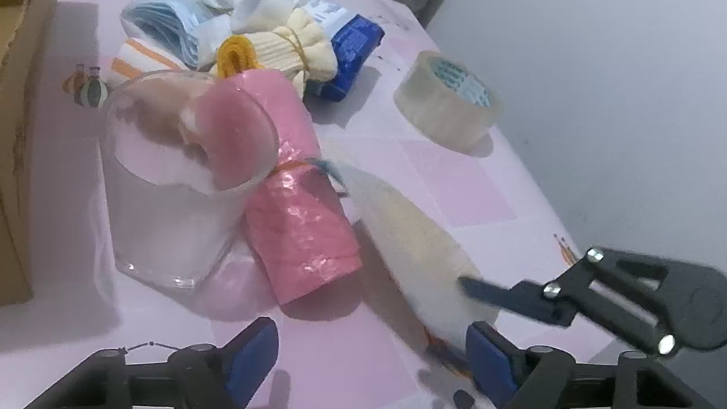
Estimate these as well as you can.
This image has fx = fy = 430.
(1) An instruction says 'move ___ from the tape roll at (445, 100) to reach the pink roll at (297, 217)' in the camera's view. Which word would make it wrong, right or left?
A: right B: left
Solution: A: right
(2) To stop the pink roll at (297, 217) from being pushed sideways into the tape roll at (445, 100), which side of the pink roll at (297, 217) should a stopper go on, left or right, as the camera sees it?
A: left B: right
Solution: B: right
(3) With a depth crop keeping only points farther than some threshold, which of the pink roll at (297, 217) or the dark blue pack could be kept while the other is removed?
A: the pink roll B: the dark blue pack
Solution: B: the dark blue pack
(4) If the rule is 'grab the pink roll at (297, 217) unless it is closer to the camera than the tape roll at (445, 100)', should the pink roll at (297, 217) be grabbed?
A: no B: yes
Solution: A: no
